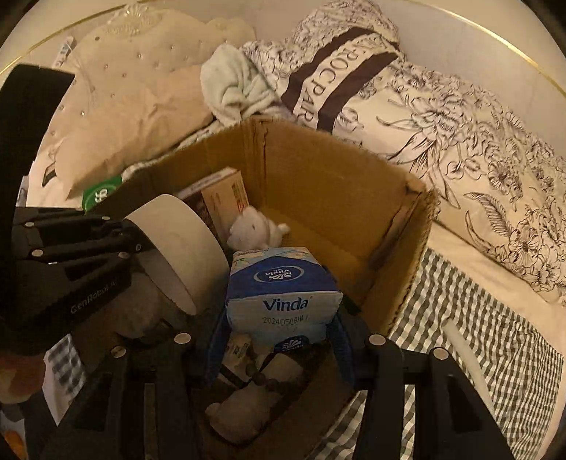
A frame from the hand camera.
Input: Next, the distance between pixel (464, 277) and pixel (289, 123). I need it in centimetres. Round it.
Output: ~36 cm
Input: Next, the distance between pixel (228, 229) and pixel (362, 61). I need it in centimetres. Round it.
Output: ~39 cm
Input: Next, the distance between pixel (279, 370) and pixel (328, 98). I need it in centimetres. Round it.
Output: ~42 cm
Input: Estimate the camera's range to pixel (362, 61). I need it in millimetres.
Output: ~320 mm
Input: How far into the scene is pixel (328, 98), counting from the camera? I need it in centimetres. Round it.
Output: ~36 cm
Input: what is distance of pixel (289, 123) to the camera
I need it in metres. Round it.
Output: ~0.24 m
